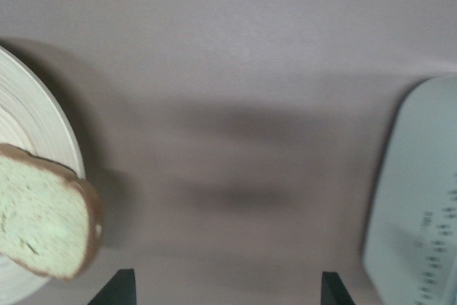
- What is the distance between the camera and the plate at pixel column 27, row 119 (inches)?
- 13.4 inches
- How far forward is the bread, measured from the fingertips along where the gripper points (inches)?
- 6.4 inches
- Measure how far the plate sits above or below the gripper's centerline in the wrist view. Use inches.
- 3.4 inches up
